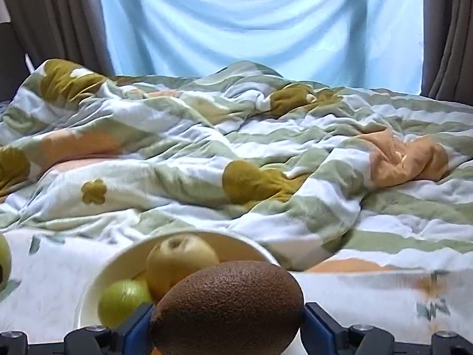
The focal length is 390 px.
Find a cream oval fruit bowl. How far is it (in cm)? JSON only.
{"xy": [231, 247], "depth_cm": 38.0}
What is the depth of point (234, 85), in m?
1.143
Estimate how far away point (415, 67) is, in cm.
122.6
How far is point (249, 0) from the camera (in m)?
1.256
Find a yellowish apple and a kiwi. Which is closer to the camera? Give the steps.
Yellowish apple: at (179, 256), depth ≈ 32.7 cm
Kiwi: at (231, 316), depth ≈ 11.3 cm
Compare the depths: 11.3 < 32.7
Closer to the camera: kiwi
